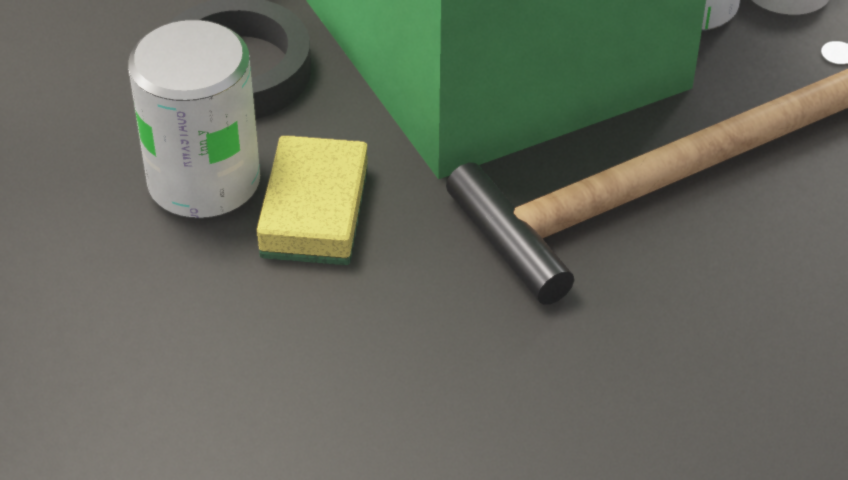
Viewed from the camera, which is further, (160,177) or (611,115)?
(611,115)

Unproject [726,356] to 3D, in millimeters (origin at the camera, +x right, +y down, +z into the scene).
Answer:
(182, 70, 1023)

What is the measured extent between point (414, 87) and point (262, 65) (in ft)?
0.480

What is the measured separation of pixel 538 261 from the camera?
1040mm

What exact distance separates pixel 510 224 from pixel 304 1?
291 millimetres

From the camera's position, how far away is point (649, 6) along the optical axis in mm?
1110

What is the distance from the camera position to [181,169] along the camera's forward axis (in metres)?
1.064

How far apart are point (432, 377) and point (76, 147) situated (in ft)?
1.016

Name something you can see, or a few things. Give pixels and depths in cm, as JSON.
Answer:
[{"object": "sponge", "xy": [313, 200], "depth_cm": 107.6}, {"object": "hammer", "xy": [624, 183], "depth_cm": 109.1}]

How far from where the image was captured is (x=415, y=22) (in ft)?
3.502

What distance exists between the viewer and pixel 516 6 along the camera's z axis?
1.051 metres

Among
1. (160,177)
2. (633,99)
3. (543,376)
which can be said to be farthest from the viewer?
(633,99)

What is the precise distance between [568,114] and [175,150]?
0.881 feet

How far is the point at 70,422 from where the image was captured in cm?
98.7

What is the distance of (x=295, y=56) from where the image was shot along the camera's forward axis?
46.22 inches

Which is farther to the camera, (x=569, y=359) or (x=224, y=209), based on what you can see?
(x=224, y=209)

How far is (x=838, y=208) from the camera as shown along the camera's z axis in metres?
1.109

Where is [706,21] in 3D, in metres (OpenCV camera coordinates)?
(0.202, -0.157, 1.220)
